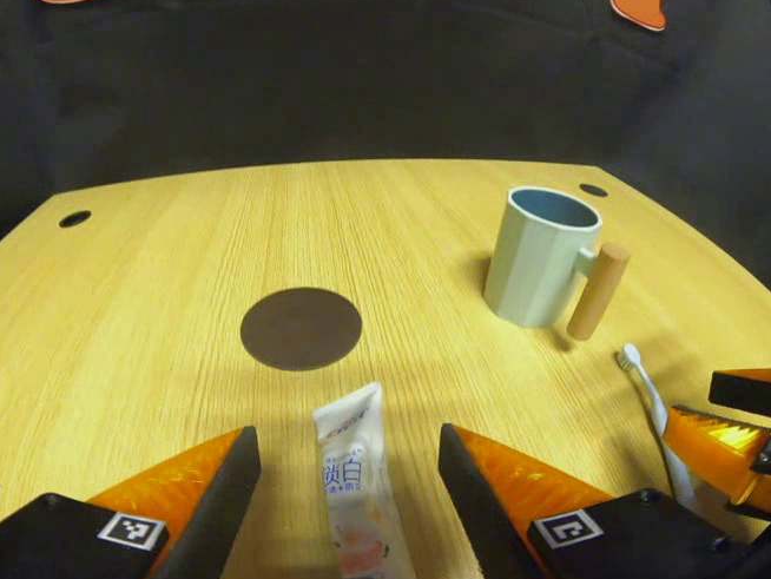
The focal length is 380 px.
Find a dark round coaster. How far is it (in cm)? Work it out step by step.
Position in the image: (301, 328)
Endpoints: (241, 329), (361, 329)
Size in the image = 361 - 241 = 120 px
Physical size ≈ 8.1 cm
Depth = focal length × physical size / size in the image = 380 × 8.1 / 120 = 25.6 cm
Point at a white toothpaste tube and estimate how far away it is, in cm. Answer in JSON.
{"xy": [362, 508], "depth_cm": 13.5}
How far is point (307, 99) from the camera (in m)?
0.493
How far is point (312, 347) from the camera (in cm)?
23.3
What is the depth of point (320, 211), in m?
0.400
